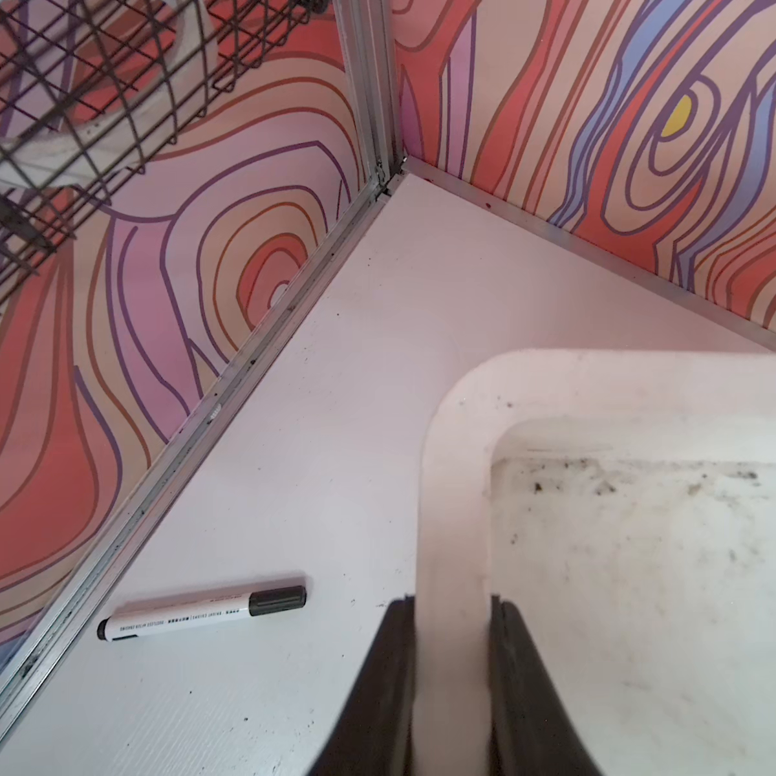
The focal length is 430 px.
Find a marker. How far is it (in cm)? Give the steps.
Position in the image: (231, 607)
Edges: (97, 630), (305, 596)
Span in pixels = √((305 − 97)² + (630 − 596)²) = 211 px
Actual span ≈ 14.6 cm
Depth = focal length × actual span / span in pixels = 430 × 14.6 / 211 = 29.8 cm
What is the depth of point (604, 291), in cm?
42.6
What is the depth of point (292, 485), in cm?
35.6
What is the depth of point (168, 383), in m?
0.380
